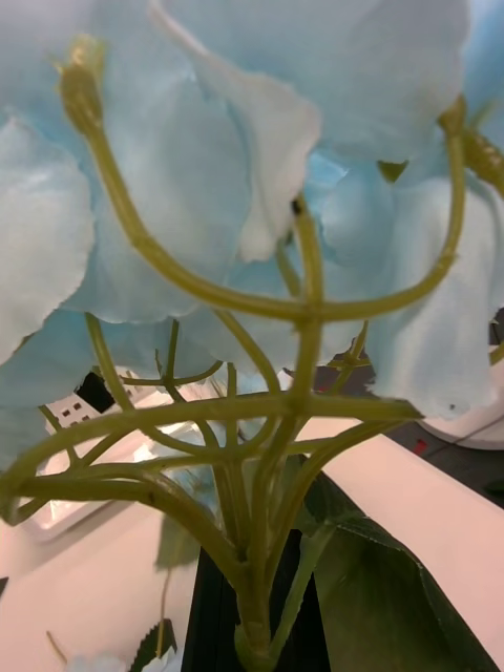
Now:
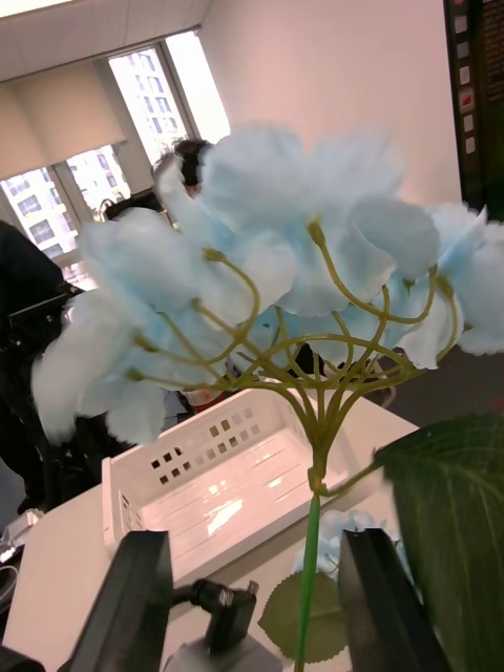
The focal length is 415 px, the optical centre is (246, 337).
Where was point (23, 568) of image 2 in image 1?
out of view
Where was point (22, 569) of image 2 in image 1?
out of view
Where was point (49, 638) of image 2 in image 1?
out of view
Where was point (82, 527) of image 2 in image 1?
out of view
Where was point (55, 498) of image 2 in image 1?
out of view
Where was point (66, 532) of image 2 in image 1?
out of view
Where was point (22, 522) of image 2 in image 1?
out of view
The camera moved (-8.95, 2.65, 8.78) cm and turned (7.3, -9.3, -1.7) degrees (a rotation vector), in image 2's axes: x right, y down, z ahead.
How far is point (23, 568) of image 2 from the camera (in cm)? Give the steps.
Match in image 1: out of view, so can't triangulate
Depth ≈ 74.8 cm
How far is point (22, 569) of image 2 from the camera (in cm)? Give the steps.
Match in image 1: out of view, so can't triangulate
Depth ≈ 74.8 cm
